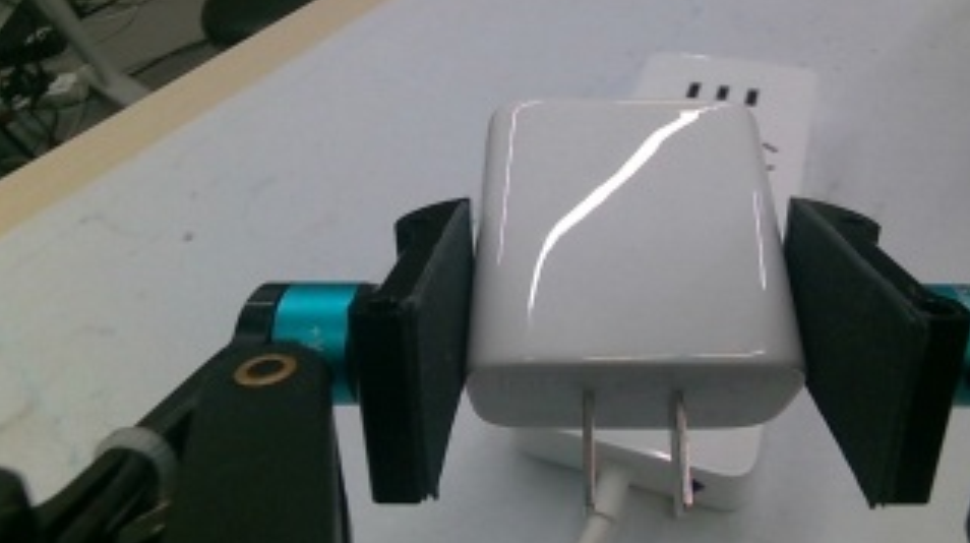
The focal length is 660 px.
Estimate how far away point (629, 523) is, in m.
0.226
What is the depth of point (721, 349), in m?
0.079
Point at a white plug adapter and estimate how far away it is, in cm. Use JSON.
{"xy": [635, 312], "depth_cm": 8.1}
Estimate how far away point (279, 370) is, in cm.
6.8
